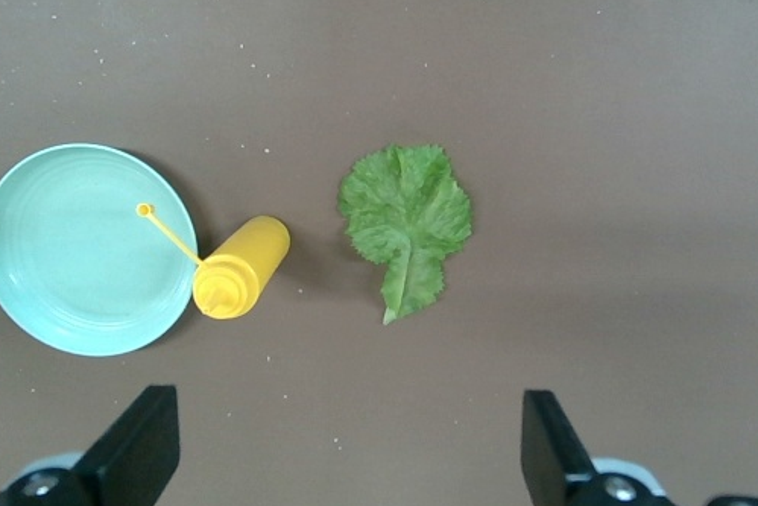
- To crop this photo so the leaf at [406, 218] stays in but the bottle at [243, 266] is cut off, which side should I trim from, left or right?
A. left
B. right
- A. left
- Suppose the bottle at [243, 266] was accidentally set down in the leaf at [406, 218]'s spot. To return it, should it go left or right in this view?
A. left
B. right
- A. left
